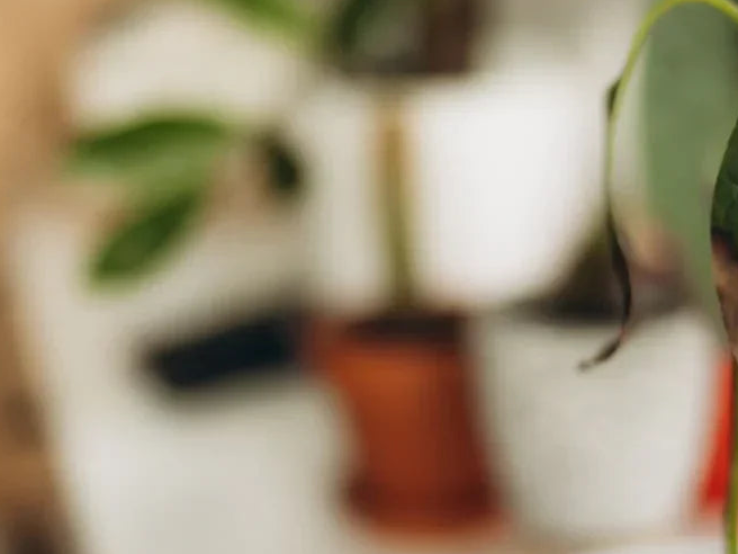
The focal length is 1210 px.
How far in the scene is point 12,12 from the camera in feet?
4.91

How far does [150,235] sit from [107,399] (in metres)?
0.22

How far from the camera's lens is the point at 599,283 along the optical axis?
66 cm

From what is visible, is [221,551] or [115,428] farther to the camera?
[115,428]

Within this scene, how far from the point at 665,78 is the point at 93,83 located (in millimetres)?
725

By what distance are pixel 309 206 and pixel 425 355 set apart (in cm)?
14

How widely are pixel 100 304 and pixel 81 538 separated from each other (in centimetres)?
34

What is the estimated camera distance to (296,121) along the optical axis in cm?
79

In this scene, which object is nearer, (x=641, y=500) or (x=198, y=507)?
(x=641, y=500)

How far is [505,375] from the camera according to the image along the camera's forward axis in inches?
24.4

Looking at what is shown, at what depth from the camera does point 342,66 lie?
0.89 m

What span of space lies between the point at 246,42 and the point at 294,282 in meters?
0.24

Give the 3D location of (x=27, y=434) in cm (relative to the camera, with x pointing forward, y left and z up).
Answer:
(162, 44, -20)

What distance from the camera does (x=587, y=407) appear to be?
0.60m

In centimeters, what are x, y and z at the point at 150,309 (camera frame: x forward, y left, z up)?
(108, 19, -3)

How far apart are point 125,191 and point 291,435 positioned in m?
0.32

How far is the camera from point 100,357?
101cm

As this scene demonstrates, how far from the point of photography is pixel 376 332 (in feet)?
2.49

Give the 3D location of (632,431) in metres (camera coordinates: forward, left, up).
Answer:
(0.61, -0.13, -0.08)

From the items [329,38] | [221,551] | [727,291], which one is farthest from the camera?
[329,38]

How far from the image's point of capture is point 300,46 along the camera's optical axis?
787 mm

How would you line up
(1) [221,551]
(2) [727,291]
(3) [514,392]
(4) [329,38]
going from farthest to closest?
(4) [329,38] > (1) [221,551] > (3) [514,392] > (2) [727,291]

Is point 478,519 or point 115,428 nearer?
point 478,519
